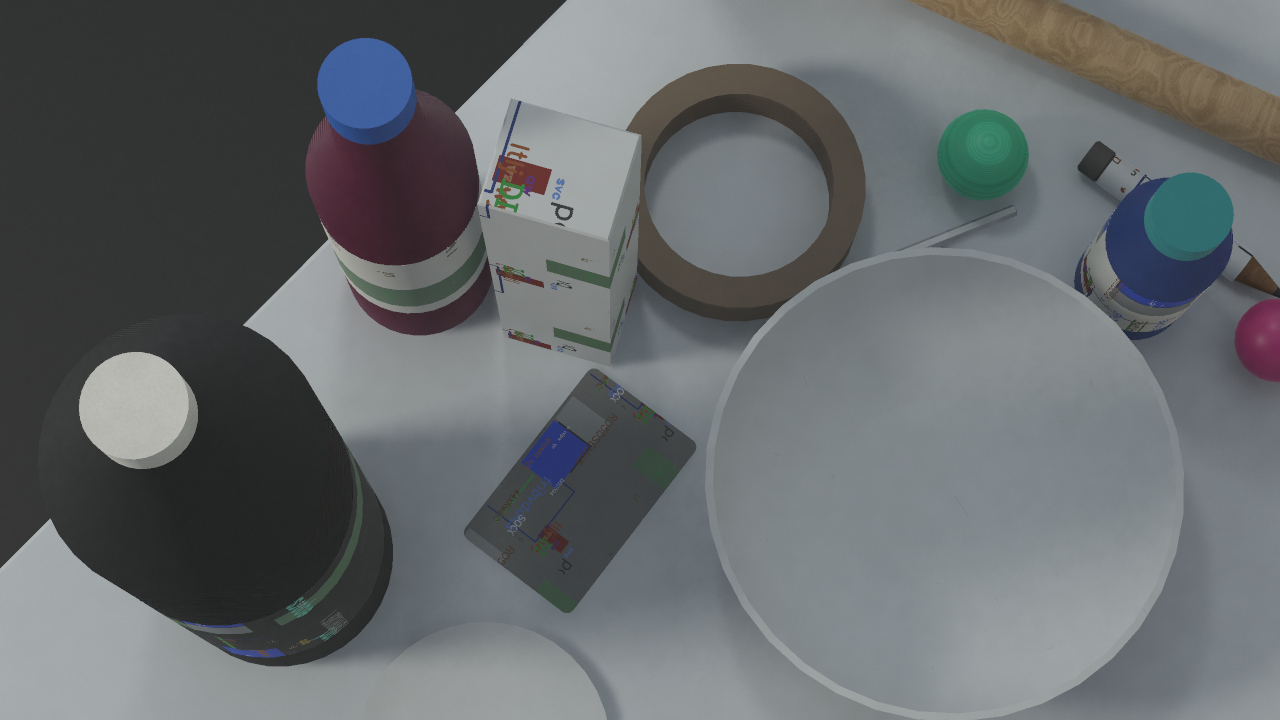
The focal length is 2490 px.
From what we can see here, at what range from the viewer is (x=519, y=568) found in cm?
98.5

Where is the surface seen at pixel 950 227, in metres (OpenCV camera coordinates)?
(0.127, -0.054, 1.017)

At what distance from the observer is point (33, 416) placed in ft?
5.312

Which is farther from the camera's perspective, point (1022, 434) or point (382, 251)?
point (1022, 434)

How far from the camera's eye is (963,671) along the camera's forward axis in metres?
0.958

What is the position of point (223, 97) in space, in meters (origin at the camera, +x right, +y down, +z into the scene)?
(-0.278, -0.176, 1.666)

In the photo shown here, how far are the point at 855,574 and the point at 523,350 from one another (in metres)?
0.160

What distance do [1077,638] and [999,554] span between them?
5.0 cm

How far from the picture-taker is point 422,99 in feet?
2.811

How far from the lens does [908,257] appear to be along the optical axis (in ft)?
3.165

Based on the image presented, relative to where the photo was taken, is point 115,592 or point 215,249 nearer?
point 115,592

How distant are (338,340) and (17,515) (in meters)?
0.671

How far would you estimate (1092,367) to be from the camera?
0.975m

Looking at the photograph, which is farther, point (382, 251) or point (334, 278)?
point (334, 278)

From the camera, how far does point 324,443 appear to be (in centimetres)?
75.9

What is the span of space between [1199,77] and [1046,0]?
0.226 ft

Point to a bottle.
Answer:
(1158,252)

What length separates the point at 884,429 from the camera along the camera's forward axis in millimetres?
995
